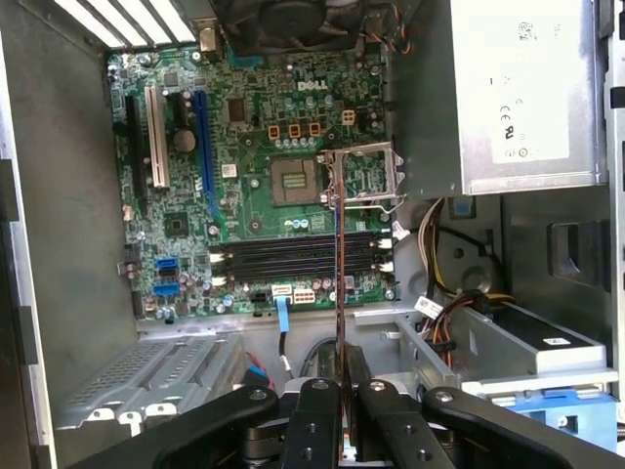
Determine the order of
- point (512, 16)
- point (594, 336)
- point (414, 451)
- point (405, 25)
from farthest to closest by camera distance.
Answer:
point (405, 25) > point (594, 336) > point (512, 16) > point (414, 451)

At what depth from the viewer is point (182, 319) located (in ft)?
1.206

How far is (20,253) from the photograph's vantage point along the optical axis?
0.201 meters

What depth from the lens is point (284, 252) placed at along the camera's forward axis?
0.350 meters

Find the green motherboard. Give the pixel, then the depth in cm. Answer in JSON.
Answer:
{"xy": [245, 117], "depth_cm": 34.6}

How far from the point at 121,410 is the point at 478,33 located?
291 millimetres

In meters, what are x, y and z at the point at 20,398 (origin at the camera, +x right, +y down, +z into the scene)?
(-0.154, 0.084, 0.201)

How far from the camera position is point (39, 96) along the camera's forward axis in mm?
258

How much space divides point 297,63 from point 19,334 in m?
0.288

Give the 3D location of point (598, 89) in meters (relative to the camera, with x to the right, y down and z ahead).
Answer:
(0.156, -0.081, 0.208)

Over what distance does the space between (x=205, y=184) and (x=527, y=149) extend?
249mm

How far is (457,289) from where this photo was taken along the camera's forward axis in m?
0.342

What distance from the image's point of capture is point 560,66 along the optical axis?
8.18 inches

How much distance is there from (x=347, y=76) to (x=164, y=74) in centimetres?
16.3

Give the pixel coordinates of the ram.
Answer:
(339, 283)

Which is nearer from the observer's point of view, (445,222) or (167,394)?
(167,394)

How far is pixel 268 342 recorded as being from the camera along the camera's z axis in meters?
0.375

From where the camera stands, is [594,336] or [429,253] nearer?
[594,336]

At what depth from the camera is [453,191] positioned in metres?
0.226
